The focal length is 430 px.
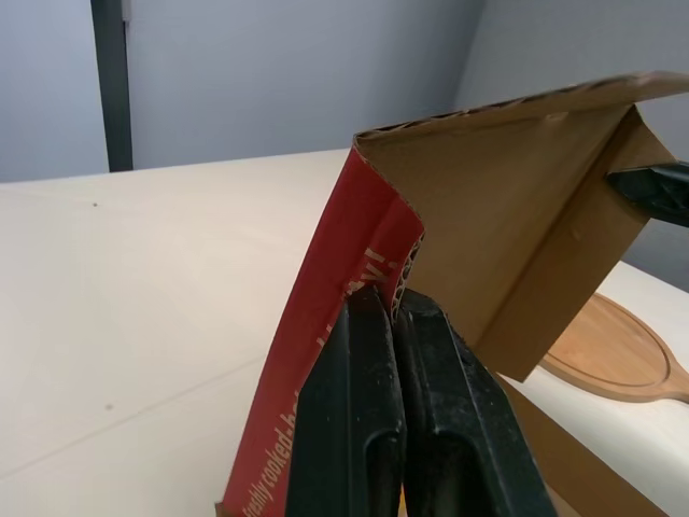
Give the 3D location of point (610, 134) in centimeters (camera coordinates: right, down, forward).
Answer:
(13.3, -6.5, 21.3)

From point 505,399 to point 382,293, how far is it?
1.38 inches

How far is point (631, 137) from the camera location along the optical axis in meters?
0.211

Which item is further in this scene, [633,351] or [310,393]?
[633,351]

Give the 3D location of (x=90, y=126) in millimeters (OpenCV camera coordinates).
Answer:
(-444, -237, 731)

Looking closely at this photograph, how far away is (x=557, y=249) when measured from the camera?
0.258m

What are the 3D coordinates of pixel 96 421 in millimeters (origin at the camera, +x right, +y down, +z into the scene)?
(-166, 105, 280)

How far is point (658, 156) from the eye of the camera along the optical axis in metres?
0.210

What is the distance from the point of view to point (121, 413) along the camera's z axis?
289mm

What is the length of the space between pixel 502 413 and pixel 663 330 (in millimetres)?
586

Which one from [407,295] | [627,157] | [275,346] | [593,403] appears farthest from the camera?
[593,403]

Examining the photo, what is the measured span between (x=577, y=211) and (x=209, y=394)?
274 mm

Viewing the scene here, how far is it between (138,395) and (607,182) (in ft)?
1.077

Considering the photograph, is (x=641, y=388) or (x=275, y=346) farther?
(x=641, y=388)

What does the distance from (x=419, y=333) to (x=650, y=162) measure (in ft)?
0.680

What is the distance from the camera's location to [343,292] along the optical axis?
0.103 metres

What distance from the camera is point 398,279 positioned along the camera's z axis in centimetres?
8.9

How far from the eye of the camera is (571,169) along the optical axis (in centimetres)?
21.3

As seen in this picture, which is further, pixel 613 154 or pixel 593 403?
pixel 593 403

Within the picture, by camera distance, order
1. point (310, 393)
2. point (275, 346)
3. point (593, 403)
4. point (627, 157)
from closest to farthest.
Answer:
point (310, 393)
point (275, 346)
point (627, 157)
point (593, 403)

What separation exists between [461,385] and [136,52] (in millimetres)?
869

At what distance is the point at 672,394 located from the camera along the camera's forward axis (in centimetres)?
41.7

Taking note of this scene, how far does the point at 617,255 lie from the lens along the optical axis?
0.248m
